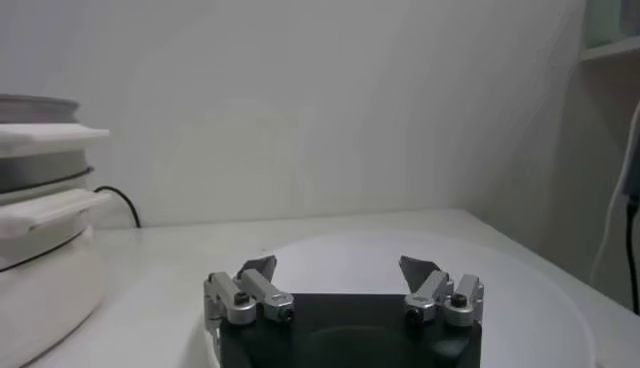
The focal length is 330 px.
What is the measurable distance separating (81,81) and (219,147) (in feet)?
0.88

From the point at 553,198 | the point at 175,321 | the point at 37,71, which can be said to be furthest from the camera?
the point at 553,198

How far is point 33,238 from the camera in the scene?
26.9 cm

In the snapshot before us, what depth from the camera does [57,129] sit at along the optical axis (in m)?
0.26

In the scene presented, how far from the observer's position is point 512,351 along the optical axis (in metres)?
0.25

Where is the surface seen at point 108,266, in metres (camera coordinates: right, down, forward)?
(-0.306, 0.115, 0.462)

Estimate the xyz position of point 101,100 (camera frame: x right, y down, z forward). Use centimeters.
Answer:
(-40.5, -15.5, 59.2)

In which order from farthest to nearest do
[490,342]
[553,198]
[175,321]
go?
[553,198]
[175,321]
[490,342]

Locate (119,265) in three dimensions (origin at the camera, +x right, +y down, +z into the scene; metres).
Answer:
(-0.292, 0.114, 0.464)

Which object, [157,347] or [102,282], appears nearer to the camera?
[157,347]

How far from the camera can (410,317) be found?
14.6cm

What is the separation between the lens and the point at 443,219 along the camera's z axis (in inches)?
23.33

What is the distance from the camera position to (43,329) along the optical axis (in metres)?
0.27

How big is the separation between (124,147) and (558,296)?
686 millimetres

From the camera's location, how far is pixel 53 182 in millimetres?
282

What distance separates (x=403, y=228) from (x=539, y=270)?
0.675ft

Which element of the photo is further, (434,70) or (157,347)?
(434,70)

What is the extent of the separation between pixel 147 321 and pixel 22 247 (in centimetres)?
12.7

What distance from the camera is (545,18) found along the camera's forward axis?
0.59 metres

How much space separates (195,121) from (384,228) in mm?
393

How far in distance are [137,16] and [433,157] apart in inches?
23.32

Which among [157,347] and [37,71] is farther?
[37,71]

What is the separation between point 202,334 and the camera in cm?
30.0
